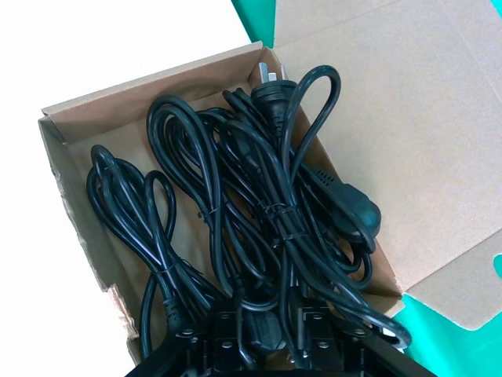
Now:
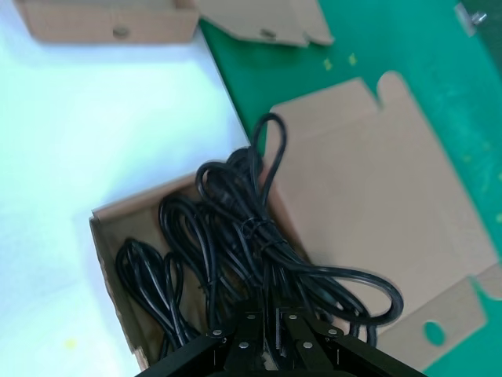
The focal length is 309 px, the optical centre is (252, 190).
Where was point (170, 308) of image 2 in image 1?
[155, 239]
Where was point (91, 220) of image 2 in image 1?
[41, 121]
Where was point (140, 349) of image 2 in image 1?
[114, 287]
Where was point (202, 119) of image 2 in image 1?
[195, 17]
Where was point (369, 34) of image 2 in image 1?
out of view
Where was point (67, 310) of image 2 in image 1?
[27, 245]
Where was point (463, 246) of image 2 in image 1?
out of view
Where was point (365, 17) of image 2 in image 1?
out of view
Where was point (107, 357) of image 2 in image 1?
[81, 303]
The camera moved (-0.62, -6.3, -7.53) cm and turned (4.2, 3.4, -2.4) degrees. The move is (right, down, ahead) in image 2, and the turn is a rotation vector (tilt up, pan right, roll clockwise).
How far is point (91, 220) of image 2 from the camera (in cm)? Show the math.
In image 1: (41, 121)
Lens distortion: small
Without the rotation = (41, 121) rotated by (-4.2, -3.4, 2.4) degrees = (19, 133)
Disparity in y = 133 − 220 = -87 px
Pixels from centre = 133 − 190 = -57 px
Depth = (focal length × move down − pixels from centre × move ahead) / disparity = (309 × (-6.3) − (-57) × (-7.53)) / (-87) = (-1946.7 − 429.21) / (-87) = -2375.91 / (-87) = 27.3 cm
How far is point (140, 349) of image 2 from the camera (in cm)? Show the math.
In image 1: (114, 287)
Lens distortion: small
Without the rotation = (114, 287) rotated by (-4.2, -3.4, 2.4) degrees = (83, 309)
Disparity in x = 83 − 140 = -57 px
Pixels from centre = 83 − 252 = -169 px
Depth = (focal length × move right − pixels from centre × move ahead) / disparity = (309 × (-0.62) − (-169) × (-7.53)) / (-57) = (-191.58 − 1272.57) / (-57) = -1464.15 / (-57) = 25.7 cm
